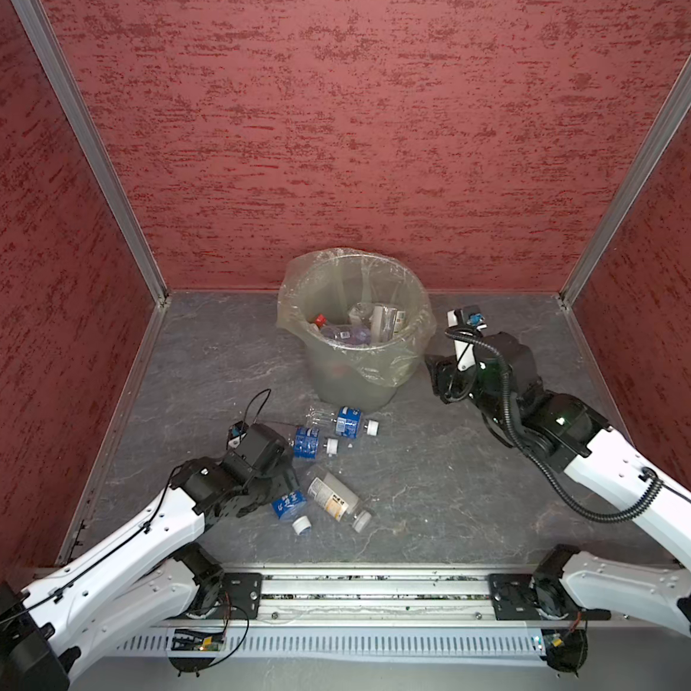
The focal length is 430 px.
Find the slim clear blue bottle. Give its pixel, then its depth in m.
(360, 335), 0.958 m
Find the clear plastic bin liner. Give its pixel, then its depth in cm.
(323, 280), 93.9 cm
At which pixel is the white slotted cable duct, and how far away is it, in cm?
(176, 642), 74.4 cm
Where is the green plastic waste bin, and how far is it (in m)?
(335, 304), 1.004 m
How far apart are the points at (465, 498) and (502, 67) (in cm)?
84.0
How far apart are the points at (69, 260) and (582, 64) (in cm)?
107.5
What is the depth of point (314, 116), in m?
0.869
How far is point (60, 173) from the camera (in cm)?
84.4
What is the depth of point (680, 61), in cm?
80.5
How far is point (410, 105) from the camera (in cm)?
85.3
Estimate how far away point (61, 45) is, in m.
0.792
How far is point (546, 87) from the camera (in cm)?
83.2
